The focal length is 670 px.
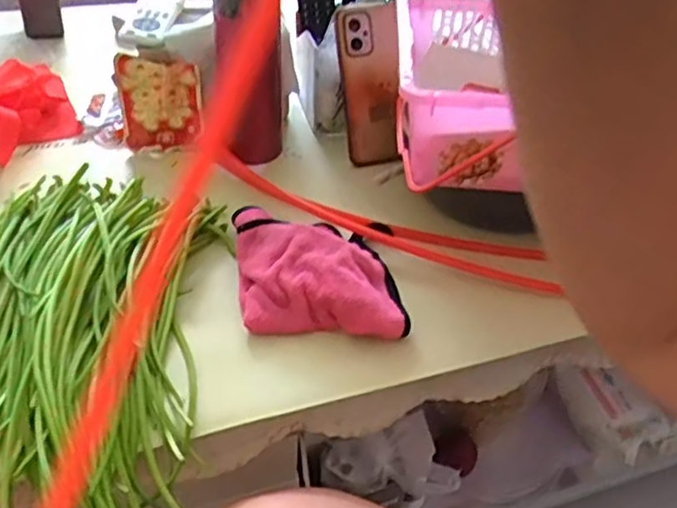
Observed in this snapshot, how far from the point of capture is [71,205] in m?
0.617

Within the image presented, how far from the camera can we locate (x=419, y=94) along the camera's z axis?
0.519m

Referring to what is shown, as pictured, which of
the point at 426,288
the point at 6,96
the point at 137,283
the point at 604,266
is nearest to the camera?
the point at 604,266

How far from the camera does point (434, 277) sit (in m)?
0.615

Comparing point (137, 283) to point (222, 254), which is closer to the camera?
point (137, 283)

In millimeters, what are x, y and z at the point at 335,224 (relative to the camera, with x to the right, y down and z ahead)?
(-3, -28, 646)

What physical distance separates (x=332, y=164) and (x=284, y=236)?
0.199 m

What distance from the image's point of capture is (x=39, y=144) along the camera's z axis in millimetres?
740

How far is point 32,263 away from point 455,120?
1.243ft

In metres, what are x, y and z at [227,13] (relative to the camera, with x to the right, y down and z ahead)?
(-0.106, -0.231, 0.642)

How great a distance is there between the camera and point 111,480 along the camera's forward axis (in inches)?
17.99

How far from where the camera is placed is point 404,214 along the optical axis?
0.714 meters

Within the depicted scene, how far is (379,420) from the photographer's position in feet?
1.809

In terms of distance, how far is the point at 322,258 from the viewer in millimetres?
569

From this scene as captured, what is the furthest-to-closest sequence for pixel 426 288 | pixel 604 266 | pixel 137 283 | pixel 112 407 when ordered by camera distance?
pixel 426 288 > pixel 137 283 > pixel 112 407 > pixel 604 266

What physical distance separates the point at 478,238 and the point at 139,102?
38.9 centimetres

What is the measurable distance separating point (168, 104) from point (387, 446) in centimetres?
43.9

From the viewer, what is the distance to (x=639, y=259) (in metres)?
0.302

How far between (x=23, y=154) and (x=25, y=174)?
0.037 metres

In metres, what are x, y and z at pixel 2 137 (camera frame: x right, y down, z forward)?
(-0.340, -0.118, 0.682)

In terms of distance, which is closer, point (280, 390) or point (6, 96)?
point (280, 390)

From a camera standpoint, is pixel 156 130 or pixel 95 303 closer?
pixel 95 303

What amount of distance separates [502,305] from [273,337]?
0.207 meters
